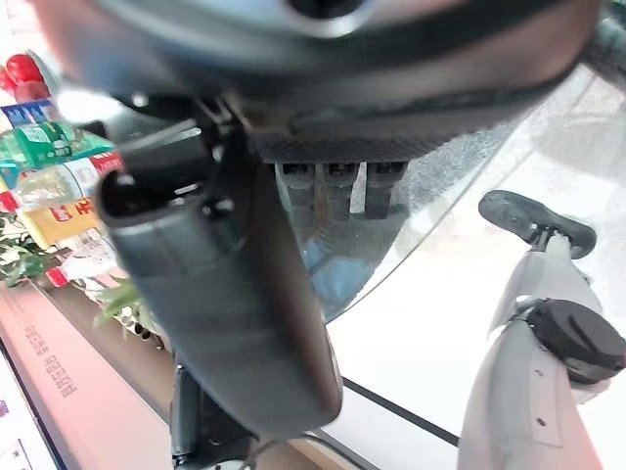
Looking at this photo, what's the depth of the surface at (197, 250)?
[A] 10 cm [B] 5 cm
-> B
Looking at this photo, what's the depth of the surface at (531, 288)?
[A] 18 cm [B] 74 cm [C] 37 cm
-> C
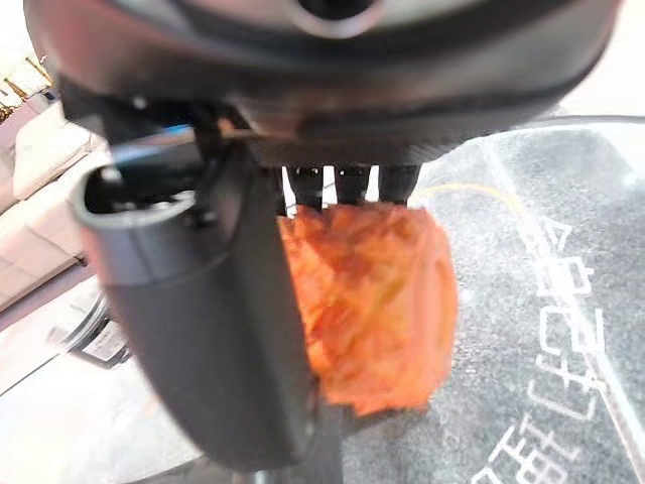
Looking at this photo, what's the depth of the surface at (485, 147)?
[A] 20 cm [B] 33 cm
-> A
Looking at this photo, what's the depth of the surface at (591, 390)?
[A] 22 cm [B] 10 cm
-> B
